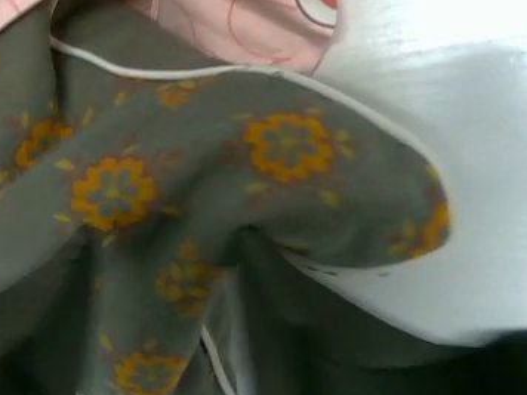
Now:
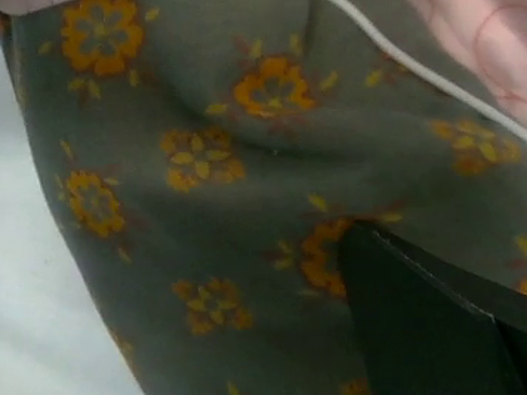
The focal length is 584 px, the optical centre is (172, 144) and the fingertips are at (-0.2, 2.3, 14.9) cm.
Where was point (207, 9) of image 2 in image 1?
out of view
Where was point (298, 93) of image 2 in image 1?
[65, 139]
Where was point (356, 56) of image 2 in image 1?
[101, 89]
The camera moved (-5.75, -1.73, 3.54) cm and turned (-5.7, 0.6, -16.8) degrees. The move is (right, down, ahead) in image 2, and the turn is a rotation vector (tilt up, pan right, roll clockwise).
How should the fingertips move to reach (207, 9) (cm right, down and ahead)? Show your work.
In image 1: out of view, so can't triangulate
Depth by eye ≈ 14.1 cm
Right of the camera = (x - centre x) * depth / focal length = (207 - 172) * 14.1 / 584 = 0.8 cm
Down from the camera = (y - centre y) * depth / focal length = (9 - 144) * 14.1 / 584 = -3.3 cm
Offset = (right, down, depth) - fingertips = (0.8, -3.3, 14.1) - (-0.2, 2.3, 14.9) = (1.0, -5.6, -0.8) cm
Between the fingers? no
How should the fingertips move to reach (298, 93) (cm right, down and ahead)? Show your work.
In image 1: (65, 139)
Lens distortion: small
With the camera's turn undone = (65, 139) rotated by (5.7, -0.6, 16.8) degrees = (72, 49)
Parallax in x = 72 - 298 = -226 px
Pixels from centre = 72 - 172 = -100 px
Depth = (focal length * move right - pixels from centre * move ahead) / parallax = (584 * (-5.75) - (-100) * 3.54) / (-226) = (-3358 - (-354)) / (-226) = -3004 / (-226) = 13.3 cm
Right of the camera = (x - centre x) * depth / focal length = (298 - 172) * 13.3 / 584 = 2.9 cm
Down from the camera = (y - centre y) * depth / focal length = (93 - 144) * 13.3 / 584 = -1.2 cm
Offset = (right, down, depth) - fingertips = (2.9, -1.2, 13.3) - (-0.2, 2.3, 14.9) = (3.1, -3.5, -1.6) cm
Between the fingers? no
